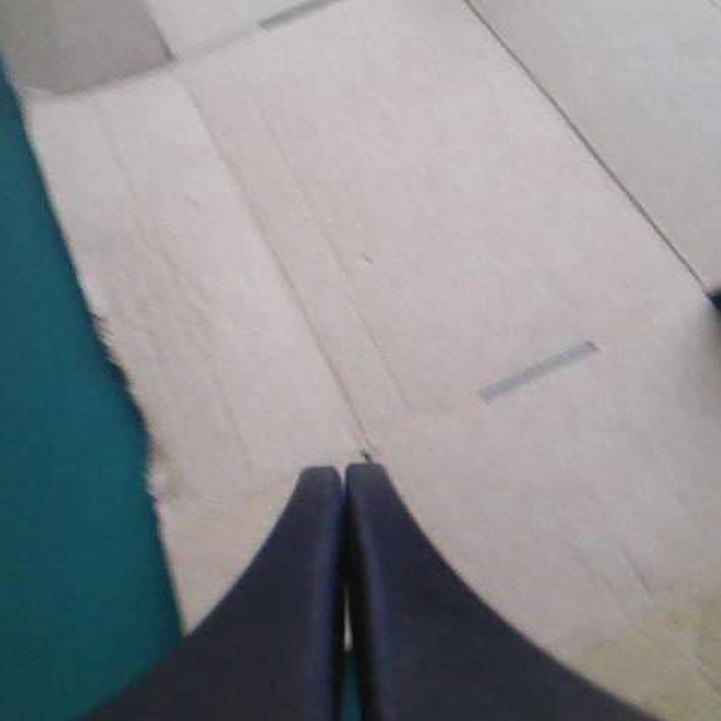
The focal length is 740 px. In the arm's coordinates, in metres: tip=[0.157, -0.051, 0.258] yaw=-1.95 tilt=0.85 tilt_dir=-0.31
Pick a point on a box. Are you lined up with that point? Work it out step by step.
Box: pixel (431, 269)
Going straight down, the gripper lands at: (385, 635)
Error right in the picture ≈ 0.033 m
Error up in the picture ≈ 0.170 m
Picture right, in the arm's axes = (cos(yaw), sin(yaw)) = (cos(-1.95), sin(-1.95)) = (-0.370, -0.929)
Picture up, in the arm's axes = (-sin(yaw), cos(yaw)) = (0.929, -0.370)
Move = error right · picture right + error up · picture up = 0.033 · (-0.370, -0.929) + 0.170 · (0.929, -0.370) = (0.146, -0.094) m
New position = tip + move = (0.157, -0.051) + (0.146, -0.094) = (0.303, -0.145) m
Distance to move = √(0.146² + (-0.094)²) = 0.174 m
Lined up (within 0.02 m)? 0.174 ≥ 0.02, so no
